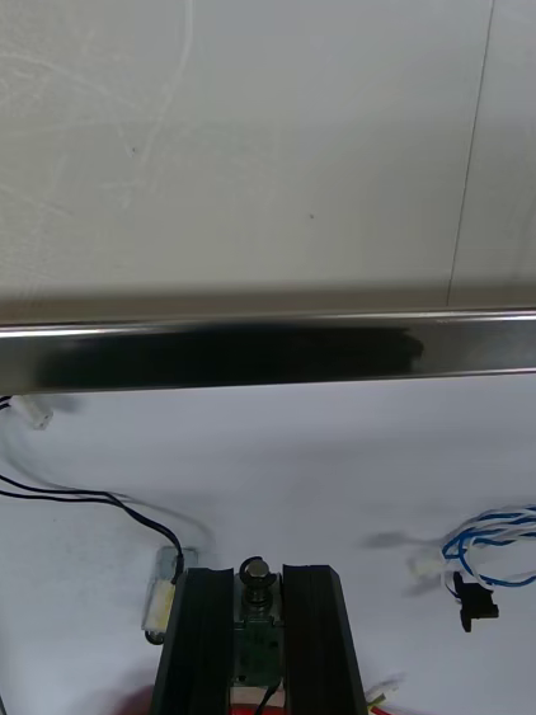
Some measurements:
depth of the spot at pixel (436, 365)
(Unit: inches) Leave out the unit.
3.3
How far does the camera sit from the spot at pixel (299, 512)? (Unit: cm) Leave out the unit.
13.2
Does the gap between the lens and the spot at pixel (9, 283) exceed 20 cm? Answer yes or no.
no
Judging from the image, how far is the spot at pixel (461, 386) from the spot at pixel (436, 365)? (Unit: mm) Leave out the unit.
39
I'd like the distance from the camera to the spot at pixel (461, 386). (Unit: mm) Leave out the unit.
119
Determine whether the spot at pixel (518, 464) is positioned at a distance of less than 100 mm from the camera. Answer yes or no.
no
